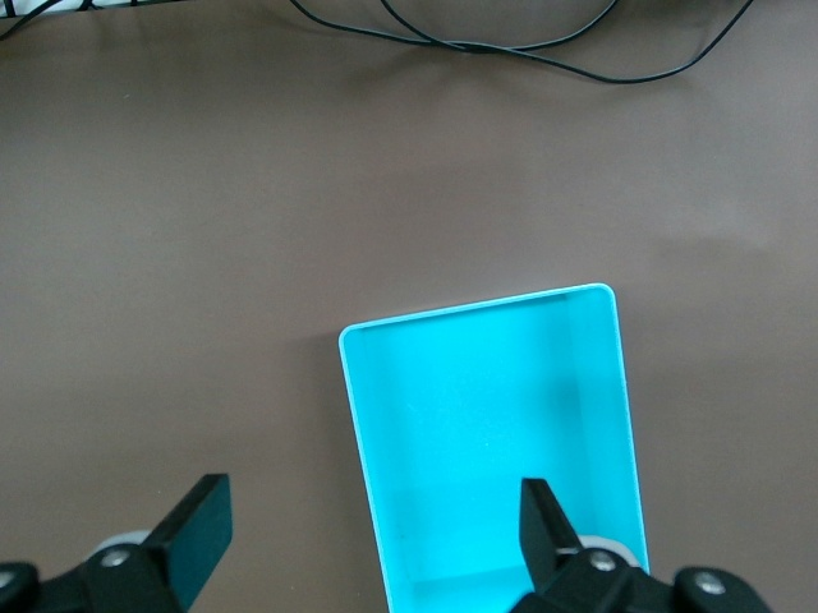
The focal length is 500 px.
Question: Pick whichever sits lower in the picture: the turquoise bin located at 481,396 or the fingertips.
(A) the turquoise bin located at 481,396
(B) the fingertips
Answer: B

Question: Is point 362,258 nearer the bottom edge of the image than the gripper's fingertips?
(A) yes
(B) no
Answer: B

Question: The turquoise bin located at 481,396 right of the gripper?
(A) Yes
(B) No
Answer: A

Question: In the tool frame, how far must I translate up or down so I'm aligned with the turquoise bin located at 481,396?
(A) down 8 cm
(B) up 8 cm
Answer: A

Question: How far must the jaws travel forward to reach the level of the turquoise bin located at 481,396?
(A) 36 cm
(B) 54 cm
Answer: A

